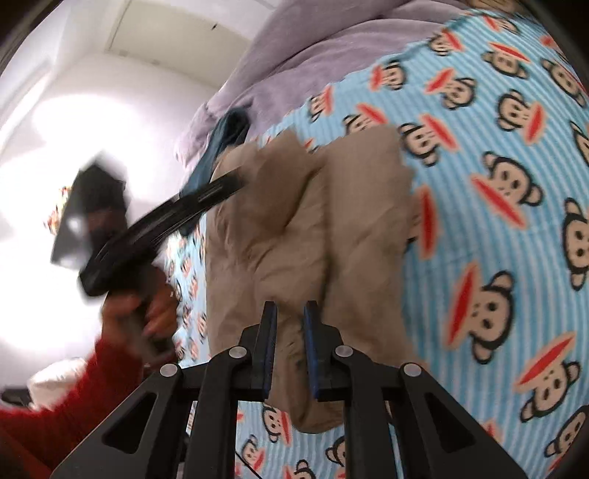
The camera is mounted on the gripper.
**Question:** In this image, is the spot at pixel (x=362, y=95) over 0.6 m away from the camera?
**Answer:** no

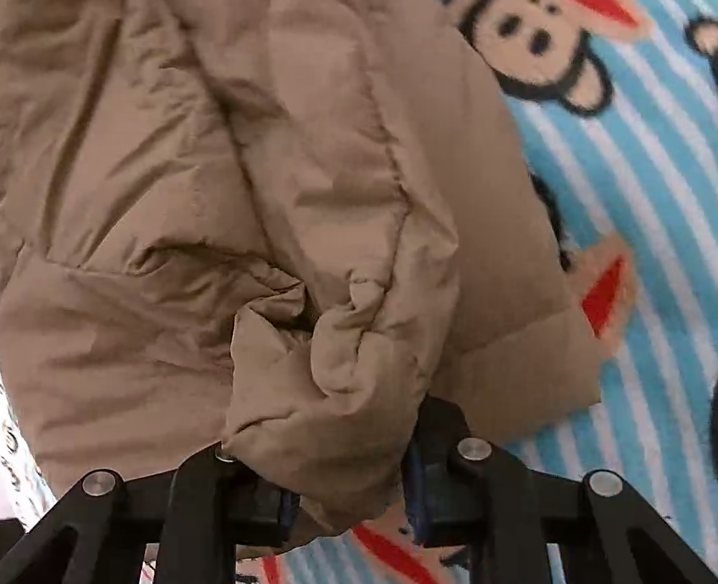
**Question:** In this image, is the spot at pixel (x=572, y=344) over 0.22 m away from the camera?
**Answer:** no

